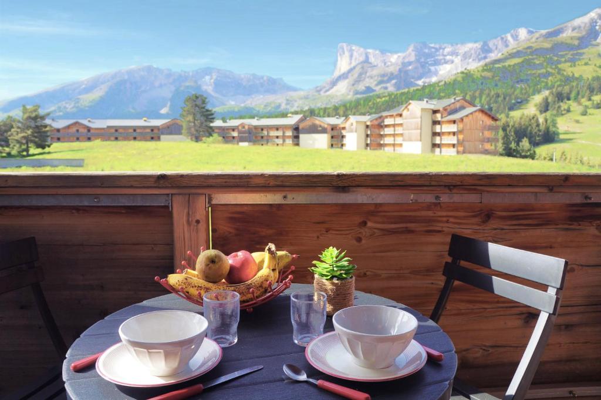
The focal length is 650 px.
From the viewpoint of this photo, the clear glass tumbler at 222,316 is 45.0 inches away.
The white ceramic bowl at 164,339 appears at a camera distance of 41.4 inches.
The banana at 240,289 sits 50.2 inches from the camera.
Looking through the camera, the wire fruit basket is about 50.1 inches away.
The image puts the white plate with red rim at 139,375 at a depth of 39.3 inches.
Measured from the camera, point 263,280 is 51.0 inches away.
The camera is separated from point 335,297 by 49.5 inches.
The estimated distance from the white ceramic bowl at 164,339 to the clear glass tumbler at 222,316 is 4.9 inches.
